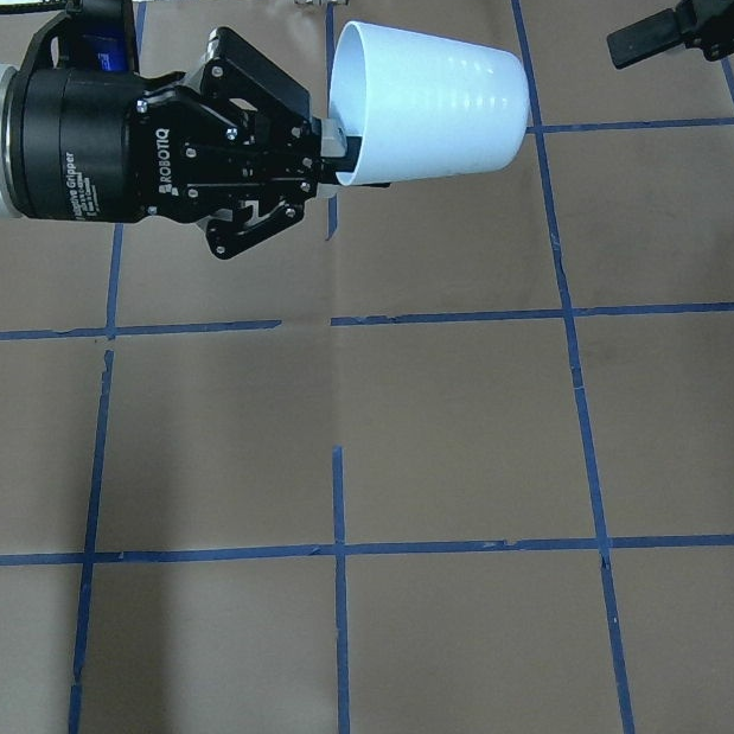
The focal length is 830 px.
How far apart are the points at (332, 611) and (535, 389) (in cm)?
29.8
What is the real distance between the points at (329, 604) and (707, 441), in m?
0.399
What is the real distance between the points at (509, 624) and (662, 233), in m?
0.452
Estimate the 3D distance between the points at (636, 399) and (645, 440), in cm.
4.3
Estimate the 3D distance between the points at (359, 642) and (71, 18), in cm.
56.6
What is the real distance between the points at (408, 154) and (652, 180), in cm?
65.8
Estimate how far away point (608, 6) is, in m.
1.040
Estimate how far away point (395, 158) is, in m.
0.386
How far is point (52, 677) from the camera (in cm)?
75.0
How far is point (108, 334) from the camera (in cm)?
89.8
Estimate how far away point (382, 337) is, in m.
0.872
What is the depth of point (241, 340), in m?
0.879
